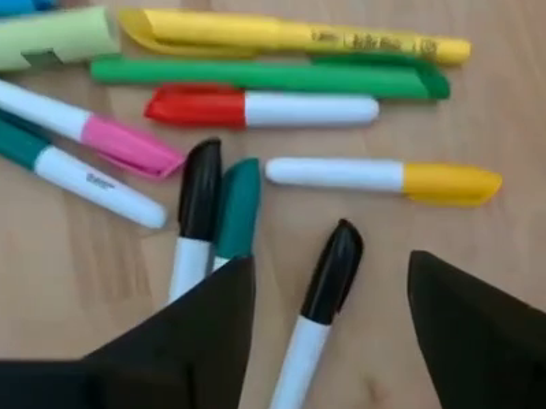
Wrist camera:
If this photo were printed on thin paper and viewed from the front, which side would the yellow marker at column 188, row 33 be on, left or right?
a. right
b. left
b. left
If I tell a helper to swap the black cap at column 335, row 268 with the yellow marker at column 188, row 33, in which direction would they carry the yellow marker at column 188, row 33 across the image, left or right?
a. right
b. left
a. right
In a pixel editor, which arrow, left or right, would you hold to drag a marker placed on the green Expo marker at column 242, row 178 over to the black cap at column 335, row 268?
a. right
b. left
a. right
